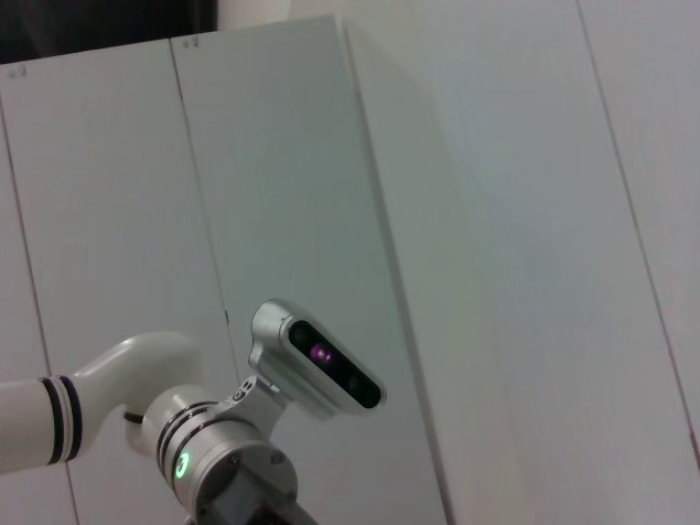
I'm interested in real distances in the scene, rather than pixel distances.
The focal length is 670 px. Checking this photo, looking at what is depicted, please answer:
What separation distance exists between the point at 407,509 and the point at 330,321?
41.8 centimetres

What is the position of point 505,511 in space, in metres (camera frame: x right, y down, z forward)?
(0.252, 0.403, 1.087)

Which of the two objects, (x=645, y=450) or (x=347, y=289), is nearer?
(x=645, y=450)

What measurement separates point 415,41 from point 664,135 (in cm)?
57.2

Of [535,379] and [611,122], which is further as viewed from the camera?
[535,379]

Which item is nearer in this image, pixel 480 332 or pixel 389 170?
pixel 480 332

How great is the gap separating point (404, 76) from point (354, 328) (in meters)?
0.54

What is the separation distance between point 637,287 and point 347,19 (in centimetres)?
98.2

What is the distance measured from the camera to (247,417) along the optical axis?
382 millimetres

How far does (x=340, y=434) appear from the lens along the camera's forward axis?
139.7 cm

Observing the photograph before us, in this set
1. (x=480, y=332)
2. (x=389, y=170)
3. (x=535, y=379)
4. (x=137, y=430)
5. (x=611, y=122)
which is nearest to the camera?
(x=137, y=430)

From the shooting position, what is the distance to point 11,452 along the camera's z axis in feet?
1.34

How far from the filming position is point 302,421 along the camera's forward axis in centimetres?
139.7

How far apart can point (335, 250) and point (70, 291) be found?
0.55 meters

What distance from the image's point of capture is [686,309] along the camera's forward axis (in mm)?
604

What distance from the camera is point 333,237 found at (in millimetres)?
1432

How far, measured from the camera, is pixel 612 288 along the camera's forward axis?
699 millimetres

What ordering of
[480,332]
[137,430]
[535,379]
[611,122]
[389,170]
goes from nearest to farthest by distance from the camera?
[137,430] < [611,122] < [535,379] < [480,332] < [389,170]

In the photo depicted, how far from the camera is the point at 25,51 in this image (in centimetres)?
339.5

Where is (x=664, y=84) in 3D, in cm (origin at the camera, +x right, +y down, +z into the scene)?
(27.0, -15.3, 57.7)

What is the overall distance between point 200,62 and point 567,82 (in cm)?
95.5

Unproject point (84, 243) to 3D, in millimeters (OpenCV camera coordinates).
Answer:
(-551, -40, 1401)

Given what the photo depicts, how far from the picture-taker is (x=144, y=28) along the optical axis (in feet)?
11.31
